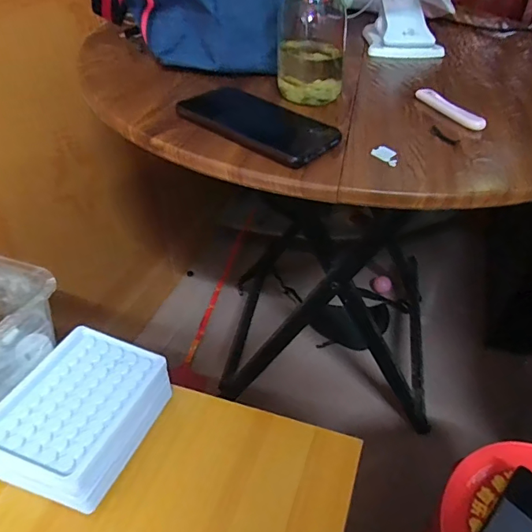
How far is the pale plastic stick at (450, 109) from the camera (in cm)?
50.0
